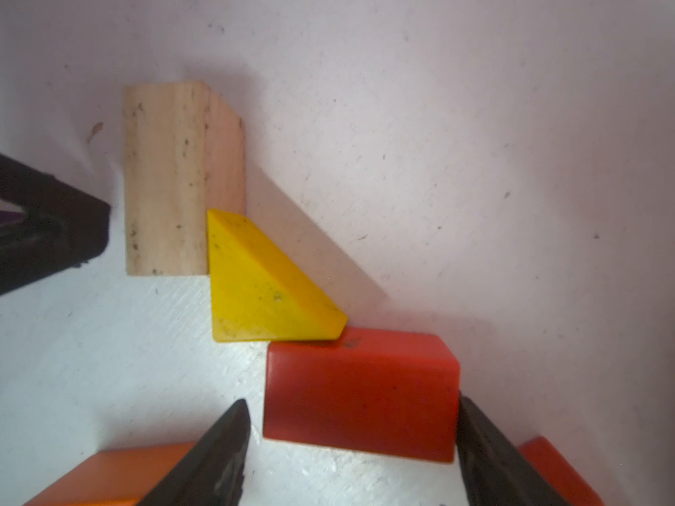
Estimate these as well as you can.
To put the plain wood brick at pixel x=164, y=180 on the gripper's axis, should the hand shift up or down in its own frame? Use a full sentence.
To aim directly at the plain wood brick at pixel x=164, y=180, the end effector must shift, in its own frame, up.
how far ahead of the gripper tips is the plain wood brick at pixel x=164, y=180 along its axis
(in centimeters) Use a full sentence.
Moving straight along its axis, the tool tip reaches the level of the plain wood brick at pixel x=164, y=180 after 2.9 cm.
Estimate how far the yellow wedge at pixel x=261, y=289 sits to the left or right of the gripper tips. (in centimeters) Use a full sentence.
I need to move sideways to line up with the yellow wedge at pixel x=261, y=289, and the move is 3.1 cm left.
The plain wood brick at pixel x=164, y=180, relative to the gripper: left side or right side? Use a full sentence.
The lateral correction needed for the plain wood brick at pixel x=164, y=180 is to the left.
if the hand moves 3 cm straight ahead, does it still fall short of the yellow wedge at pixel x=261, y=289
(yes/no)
No.
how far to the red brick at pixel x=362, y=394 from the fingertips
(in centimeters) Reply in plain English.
Straight-line range from the fingertips to the red brick at pixel x=362, y=394: 1.3 cm.
